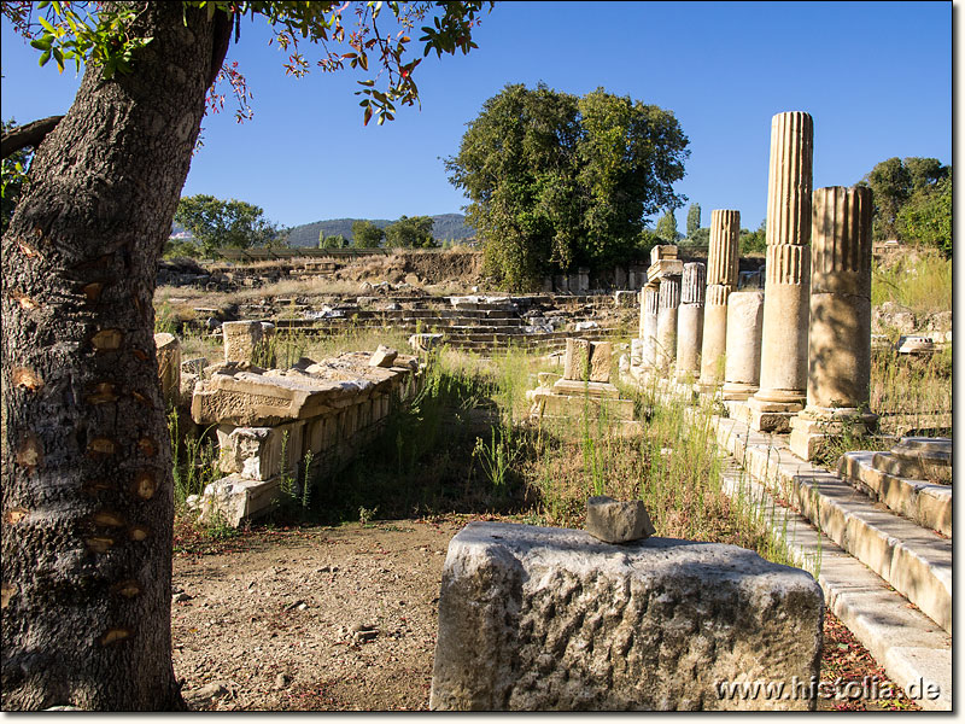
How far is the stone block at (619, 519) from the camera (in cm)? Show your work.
Endpoints: (584, 527), (653, 527)
Real size ≈ 23.3 cm
Size in the image = 653 − 584 = 69 px
Focal length ≈ 710 px
Depth = focal length × real size ÷ size in the image = 710 × 23.3 ÷ 69 = 239.8 cm
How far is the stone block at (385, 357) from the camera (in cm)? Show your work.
Endpoints: (370, 356), (397, 356)
Real size ≈ 32.1 cm
Size in the image = 397 − 370 = 27 px
Depth = focal length × real size ÷ size in the image = 710 × 32.1 ÷ 27 = 844.1 cm
